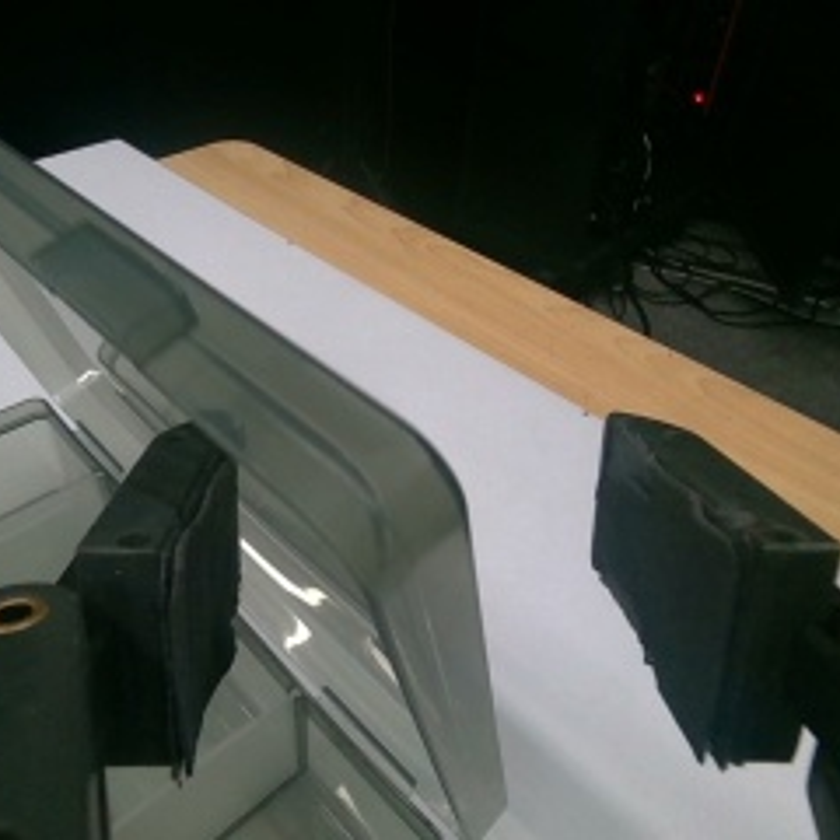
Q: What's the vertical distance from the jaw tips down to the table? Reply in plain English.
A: The tips are 0.120 m up.
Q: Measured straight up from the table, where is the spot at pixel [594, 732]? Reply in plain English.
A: Its height is 0.000 m.
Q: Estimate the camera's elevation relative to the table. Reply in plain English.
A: It's 0.191 m up.
